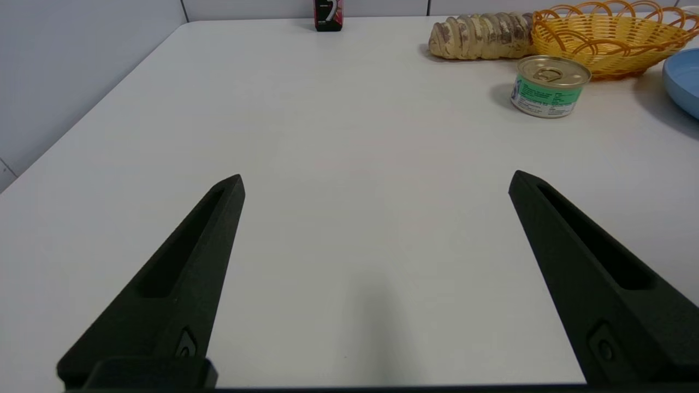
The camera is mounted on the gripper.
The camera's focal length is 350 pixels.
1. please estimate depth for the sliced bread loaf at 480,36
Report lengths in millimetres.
I'd say 427 mm.
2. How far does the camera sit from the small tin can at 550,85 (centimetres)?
32.2 cm.
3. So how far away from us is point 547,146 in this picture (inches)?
12.1 in from the camera.
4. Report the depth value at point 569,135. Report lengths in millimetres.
I'd say 320 mm.
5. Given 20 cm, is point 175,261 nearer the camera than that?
yes
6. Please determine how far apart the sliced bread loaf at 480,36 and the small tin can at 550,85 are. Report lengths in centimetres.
Around 14.4 cm.
